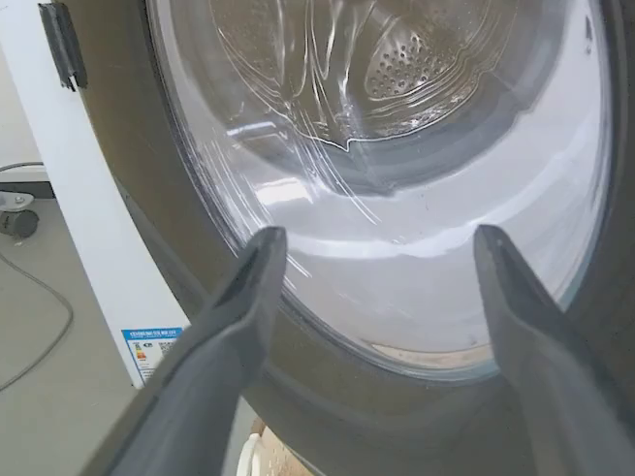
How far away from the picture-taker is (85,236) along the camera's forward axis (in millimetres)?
514

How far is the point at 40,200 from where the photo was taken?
1.12 metres

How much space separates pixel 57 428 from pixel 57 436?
0.039 ft

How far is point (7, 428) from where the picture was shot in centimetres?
67.5

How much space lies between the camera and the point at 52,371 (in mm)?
744

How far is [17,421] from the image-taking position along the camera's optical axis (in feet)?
2.24

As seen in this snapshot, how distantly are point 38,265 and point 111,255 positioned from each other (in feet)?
1.69

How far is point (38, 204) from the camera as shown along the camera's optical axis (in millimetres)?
1112

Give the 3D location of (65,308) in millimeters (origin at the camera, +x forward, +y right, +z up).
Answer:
(847, -413, -116)

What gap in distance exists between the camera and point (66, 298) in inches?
34.25

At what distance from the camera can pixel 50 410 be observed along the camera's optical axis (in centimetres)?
69.1

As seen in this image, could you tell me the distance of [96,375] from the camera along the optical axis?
73.0cm

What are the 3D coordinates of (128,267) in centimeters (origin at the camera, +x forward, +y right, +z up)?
(53.6, -19.9, -3.0)

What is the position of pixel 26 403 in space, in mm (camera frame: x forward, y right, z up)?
(703, -392, -224)
